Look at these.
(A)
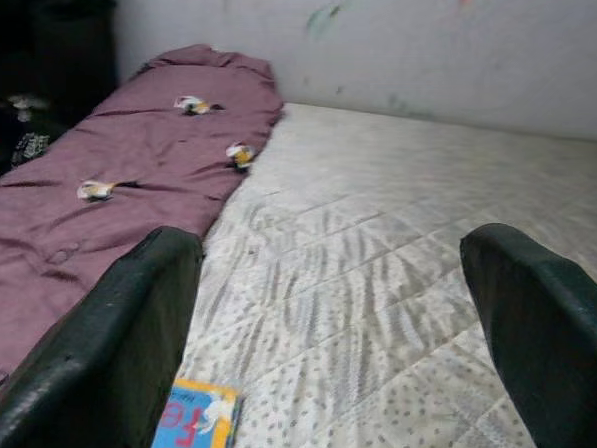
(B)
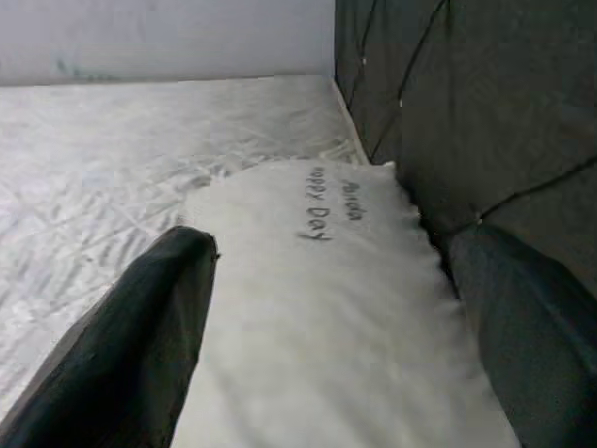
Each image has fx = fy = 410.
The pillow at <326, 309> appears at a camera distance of 33 cm.
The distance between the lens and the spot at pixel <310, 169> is 53 cm.
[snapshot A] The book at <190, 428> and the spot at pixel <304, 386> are 14 cm apart.
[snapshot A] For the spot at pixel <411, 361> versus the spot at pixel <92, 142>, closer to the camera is the spot at pixel <411, 361>.
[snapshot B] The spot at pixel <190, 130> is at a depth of 98 cm.
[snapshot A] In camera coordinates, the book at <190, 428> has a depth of 44 cm.
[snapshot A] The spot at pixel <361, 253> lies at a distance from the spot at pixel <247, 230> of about 21 cm.
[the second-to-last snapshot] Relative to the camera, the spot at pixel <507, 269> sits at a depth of 8 cm.
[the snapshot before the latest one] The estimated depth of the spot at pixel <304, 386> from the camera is 50 cm.
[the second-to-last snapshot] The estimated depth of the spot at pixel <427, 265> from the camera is 72 cm.
